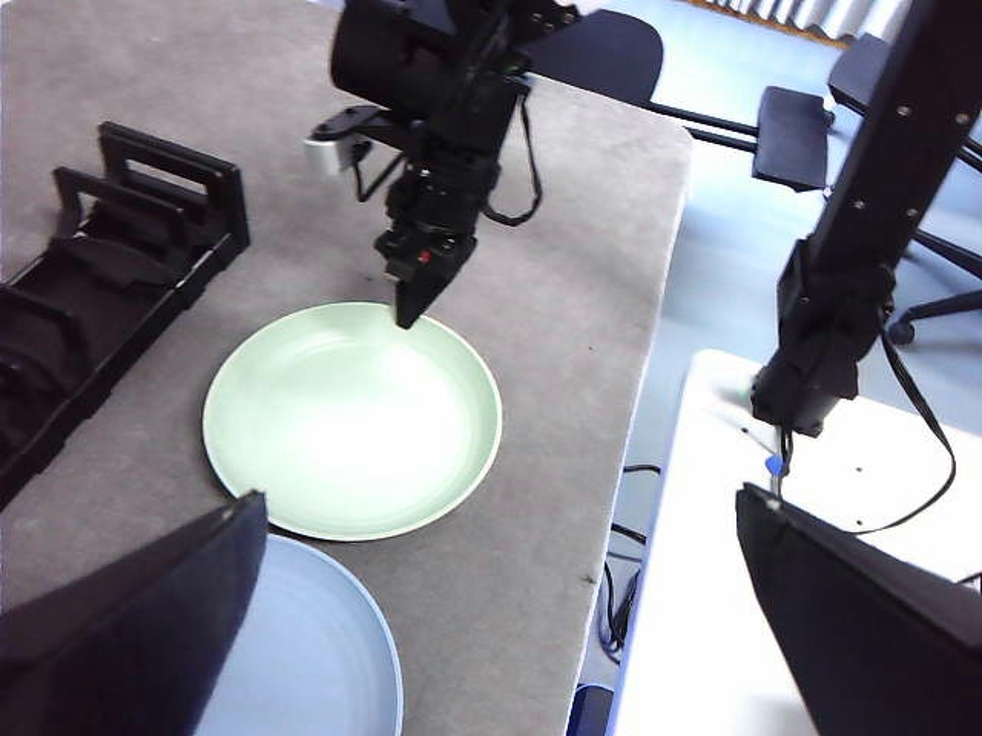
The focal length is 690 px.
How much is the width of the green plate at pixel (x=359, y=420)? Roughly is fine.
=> ~0.20 m.
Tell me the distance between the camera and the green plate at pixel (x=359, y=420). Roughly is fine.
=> ~0.50 m.
